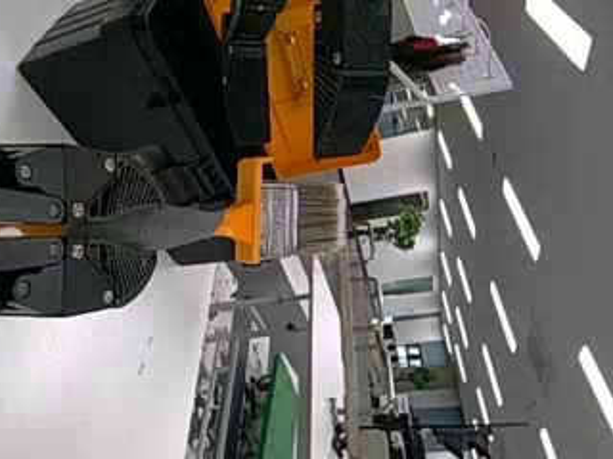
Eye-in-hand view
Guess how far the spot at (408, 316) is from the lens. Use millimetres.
That's 10846 millimetres.

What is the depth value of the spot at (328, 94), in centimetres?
Around 18.8 centimetres.

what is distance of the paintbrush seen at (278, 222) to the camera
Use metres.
0.262 metres from the camera.

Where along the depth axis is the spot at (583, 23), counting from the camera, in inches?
Depth: 131.4 inches.

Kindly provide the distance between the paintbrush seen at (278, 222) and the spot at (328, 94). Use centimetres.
~9.7 centimetres

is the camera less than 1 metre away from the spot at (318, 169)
Yep.

